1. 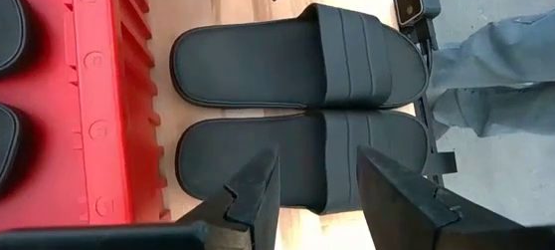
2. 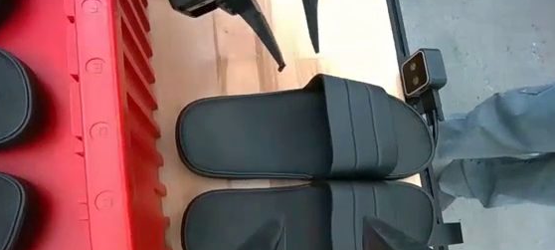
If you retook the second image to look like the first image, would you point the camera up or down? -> Down.
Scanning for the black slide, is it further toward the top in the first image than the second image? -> Yes.
